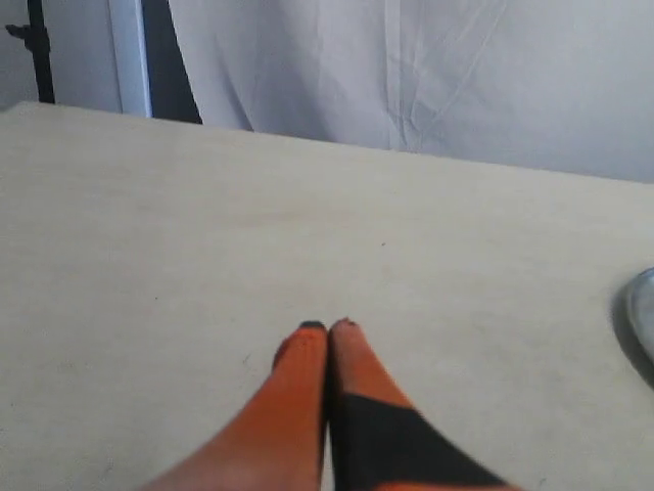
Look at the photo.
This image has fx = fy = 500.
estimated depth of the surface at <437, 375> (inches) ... 14.8
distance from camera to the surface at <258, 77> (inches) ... 29.7
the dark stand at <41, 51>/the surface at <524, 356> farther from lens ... dark stand at <41, 51>
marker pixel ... Not found.
